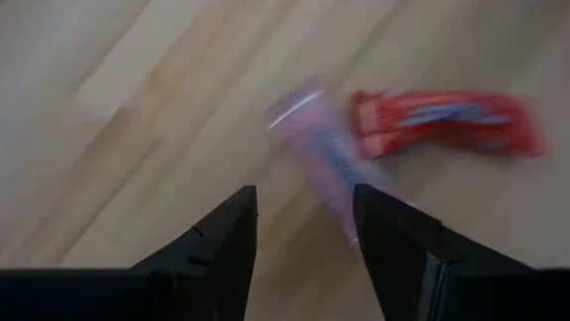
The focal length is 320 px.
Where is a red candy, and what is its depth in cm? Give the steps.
Pixel: (476, 121)
Opposite edges: (355, 124), (535, 124)
Size in pixels = 535 - 355 = 180 px
Physical size ≈ 6.1 cm
Depth = focal length × physical size / size in pixels = 320 × 6.1 / 180 = 10.8 cm
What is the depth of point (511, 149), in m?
0.111
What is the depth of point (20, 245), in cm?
13.9
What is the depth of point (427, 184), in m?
0.116
